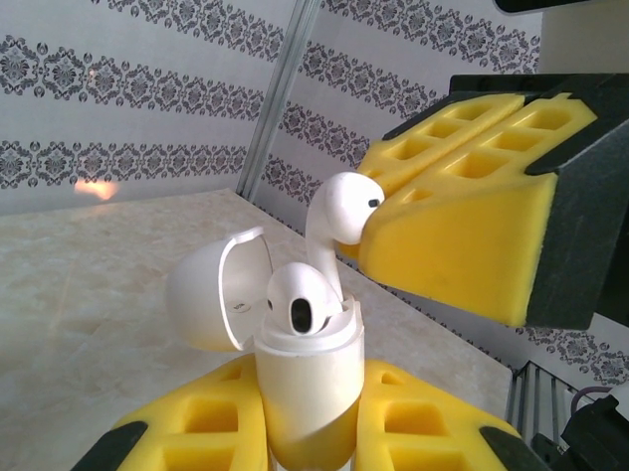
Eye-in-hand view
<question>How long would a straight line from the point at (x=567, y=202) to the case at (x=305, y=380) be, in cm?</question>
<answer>6.3cm</answer>
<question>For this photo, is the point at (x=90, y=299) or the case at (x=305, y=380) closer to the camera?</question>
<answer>the case at (x=305, y=380)</answer>
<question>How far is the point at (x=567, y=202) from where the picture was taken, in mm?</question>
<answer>80mm</answer>
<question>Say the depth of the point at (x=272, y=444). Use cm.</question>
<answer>7.2cm</answer>
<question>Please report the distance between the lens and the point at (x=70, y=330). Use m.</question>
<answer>0.416m</answer>
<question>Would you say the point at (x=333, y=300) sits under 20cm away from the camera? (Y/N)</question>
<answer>Y</answer>
